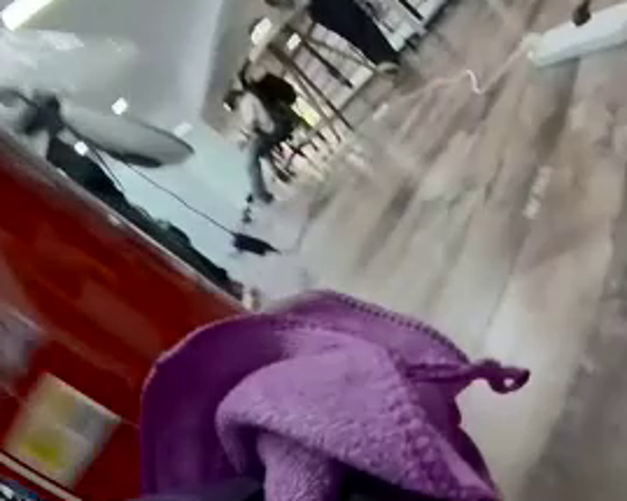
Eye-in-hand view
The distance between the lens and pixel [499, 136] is 0.530 metres.
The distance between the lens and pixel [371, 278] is 0.568 metres.
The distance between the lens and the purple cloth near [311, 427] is 0.082 metres.
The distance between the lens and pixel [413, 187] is 0.697 metres.
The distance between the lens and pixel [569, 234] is 0.284 metres.
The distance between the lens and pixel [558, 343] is 0.223 metres.
